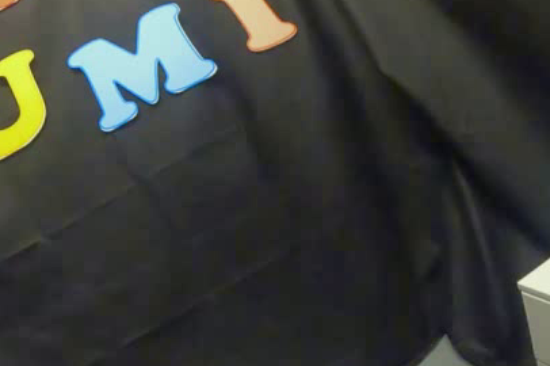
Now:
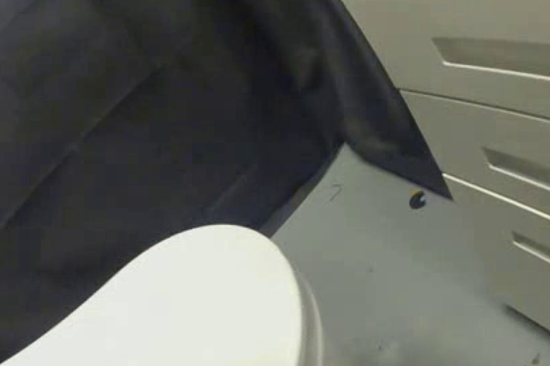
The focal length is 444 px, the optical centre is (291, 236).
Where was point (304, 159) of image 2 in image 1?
[406, 344]
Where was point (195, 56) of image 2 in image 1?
[338, 234]
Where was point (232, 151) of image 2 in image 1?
[349, 324]
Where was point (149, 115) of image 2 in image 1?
[286, 280]
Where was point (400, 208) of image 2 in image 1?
out of view
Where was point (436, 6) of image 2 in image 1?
out of view
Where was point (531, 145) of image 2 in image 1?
out of view
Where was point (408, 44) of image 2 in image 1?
out of view
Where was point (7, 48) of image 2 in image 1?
[171, 184]
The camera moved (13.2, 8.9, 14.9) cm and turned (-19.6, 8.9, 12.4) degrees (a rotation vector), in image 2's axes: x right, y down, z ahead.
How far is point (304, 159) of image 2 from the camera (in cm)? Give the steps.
Same point in image 1: (406, 344)
Lens distortion: too large to triangulate
Depth by eye ≈ 122.1 cm
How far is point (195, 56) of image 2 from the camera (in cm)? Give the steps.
Same point in image 1: (338, 234)
Lens distortion: too large to triangulate
Depth by eye ≈ 100.3 cm
